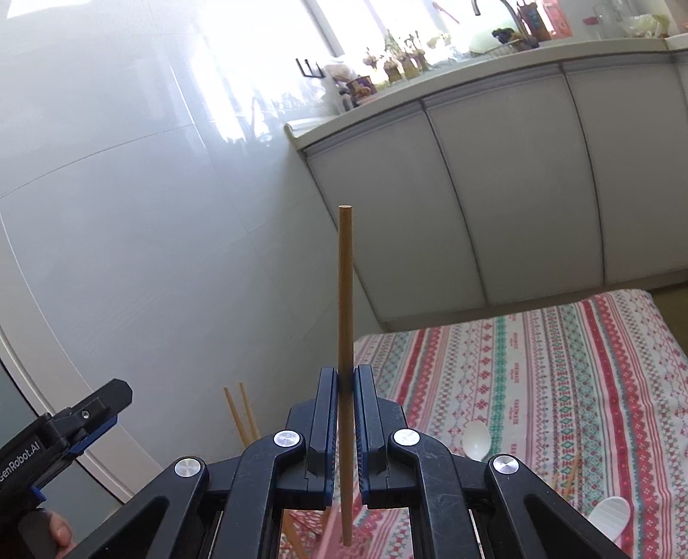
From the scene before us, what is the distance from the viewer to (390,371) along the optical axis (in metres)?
0.46

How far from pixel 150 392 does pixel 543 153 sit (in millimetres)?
967

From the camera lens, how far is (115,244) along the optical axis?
1.191 ft

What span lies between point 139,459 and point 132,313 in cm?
22.4

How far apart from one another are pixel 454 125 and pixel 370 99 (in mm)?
528

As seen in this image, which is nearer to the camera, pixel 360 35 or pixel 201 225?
pixel 201 225

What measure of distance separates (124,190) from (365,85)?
3.403 feet

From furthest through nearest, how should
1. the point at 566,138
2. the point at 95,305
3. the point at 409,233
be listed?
the point at 409,233 → the point at 566,138 → the point at 95,305

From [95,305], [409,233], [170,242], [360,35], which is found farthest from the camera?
[360,35]

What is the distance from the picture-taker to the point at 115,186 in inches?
14.21

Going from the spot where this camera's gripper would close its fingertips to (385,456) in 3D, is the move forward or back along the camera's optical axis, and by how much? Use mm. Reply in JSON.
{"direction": "back", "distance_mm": 56}

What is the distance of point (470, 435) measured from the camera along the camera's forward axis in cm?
30.0

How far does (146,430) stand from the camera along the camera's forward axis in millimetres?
353

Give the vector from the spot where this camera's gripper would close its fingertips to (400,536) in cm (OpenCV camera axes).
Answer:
(5.7, 21.8, 9.5)

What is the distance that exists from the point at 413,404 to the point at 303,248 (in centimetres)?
49.7

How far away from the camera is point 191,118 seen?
0.50 m

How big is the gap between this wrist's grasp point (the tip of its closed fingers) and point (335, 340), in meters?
0.69

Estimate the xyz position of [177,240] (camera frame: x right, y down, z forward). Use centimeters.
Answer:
(-29.0, -8.2, 46.5)

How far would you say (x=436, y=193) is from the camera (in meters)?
0.75

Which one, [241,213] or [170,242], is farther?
[241,213]

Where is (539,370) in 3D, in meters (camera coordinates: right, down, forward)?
(0.267, 0.114, 0.334)

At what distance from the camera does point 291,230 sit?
0.73m

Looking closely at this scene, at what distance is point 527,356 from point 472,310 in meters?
0.53

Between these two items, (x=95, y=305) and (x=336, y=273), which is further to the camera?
(x=336, y=273)

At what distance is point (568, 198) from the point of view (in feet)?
1.97

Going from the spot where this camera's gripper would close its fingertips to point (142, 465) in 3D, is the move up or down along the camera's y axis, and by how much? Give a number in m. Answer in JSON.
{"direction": "down", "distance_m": 0.171}

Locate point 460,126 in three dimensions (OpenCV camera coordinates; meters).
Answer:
(0.292, -0.399, 0.630)
